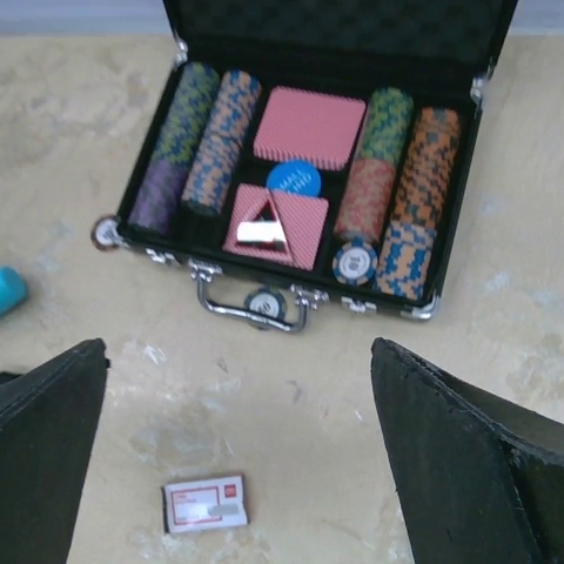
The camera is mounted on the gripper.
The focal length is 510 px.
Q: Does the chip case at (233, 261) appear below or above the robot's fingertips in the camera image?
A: above
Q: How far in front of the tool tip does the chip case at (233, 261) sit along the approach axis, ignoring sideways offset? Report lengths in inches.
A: approx. 9.4 inches
